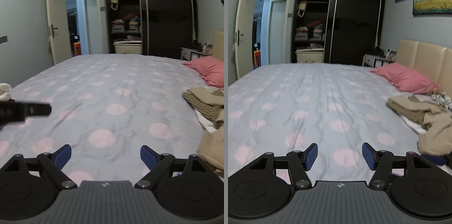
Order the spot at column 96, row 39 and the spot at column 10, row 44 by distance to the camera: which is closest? spot at column 10, row 44
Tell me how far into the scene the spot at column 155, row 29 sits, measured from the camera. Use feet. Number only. 6.4
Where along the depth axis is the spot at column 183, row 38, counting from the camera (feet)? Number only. 6.1
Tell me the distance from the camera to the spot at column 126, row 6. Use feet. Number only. 7.0
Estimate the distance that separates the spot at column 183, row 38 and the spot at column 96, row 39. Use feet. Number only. 7.9
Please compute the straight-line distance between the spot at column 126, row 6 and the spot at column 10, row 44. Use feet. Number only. 8.0
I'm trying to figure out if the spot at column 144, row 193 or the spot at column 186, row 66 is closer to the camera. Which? spot at column 144, row 193
